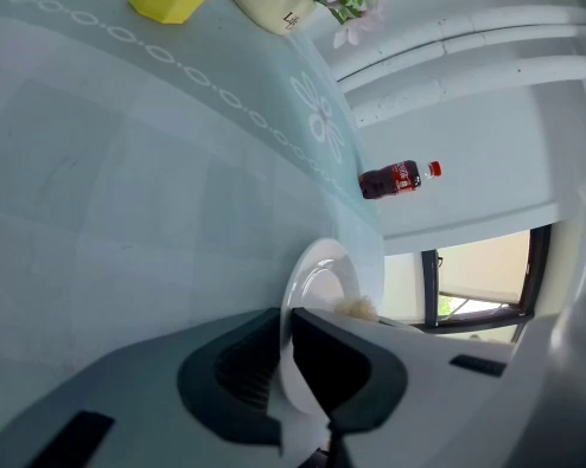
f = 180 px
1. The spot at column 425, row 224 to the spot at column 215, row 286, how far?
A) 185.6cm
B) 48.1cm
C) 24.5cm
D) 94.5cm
D) 94.5cm
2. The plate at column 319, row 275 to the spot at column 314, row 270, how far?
0.9cm
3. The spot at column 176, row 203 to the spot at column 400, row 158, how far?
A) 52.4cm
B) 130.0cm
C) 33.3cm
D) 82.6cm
D) 82.6cm
